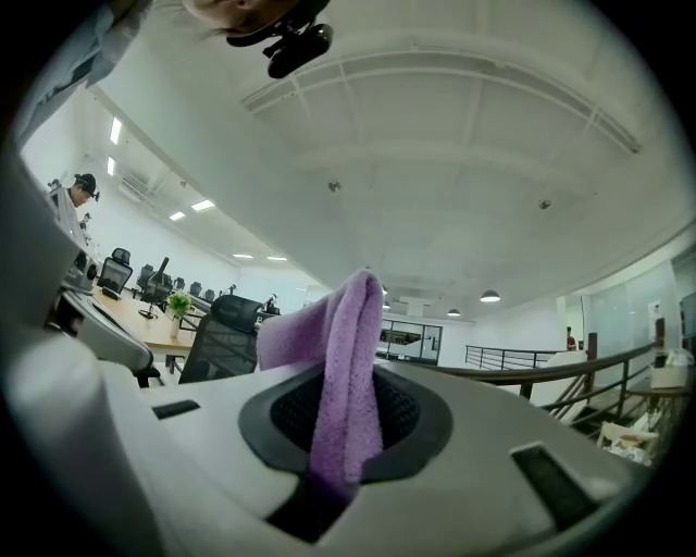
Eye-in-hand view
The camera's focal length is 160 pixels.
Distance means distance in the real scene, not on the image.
How far is it from the spot at (285, 229) over to the spot at (398, 353)?
The spot at (285, 229) and the spot at (398, 353) sit about 20.0ft from each other.

The spot at (457, 174) to the spot at (392, 207), how far?
Taking depth into account, the spot at (457, 174) and the spot at (392, 207) are 4.2ft apart.

What's the camera depth reading for the spot at (435, 226)?
The estimated depth of the spot at (435, 226) from the camera is 10.2ft.

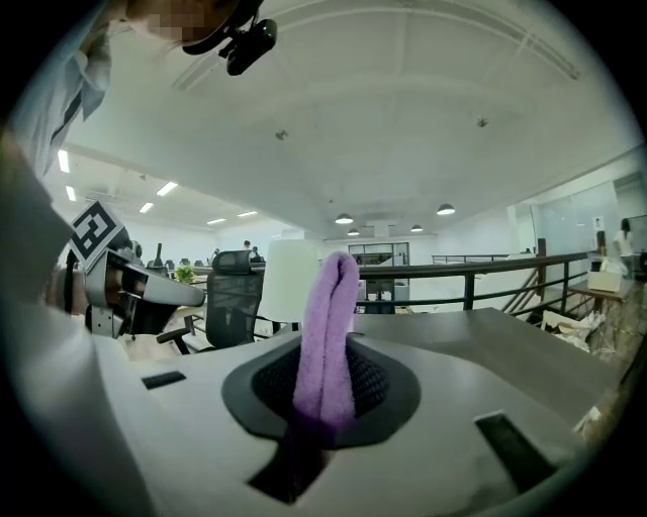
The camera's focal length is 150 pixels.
How far is it from the spot at (319, 170) over to the spot at (417, 198)?
The spot at (319, 170) and the spot at (417, 198) sit about 11.0ft from each other.

The spot at (379, 246) to the spot at (397, 149), how far?
Taking depth into account, the spot at (379, 246) and the spot at (397, 149) are 15.6ft apart.

What's the camera depth reading for the spot at (397, 149)?
The estimated depth of the spot at (397, 149) from the camera is 8.9ft.

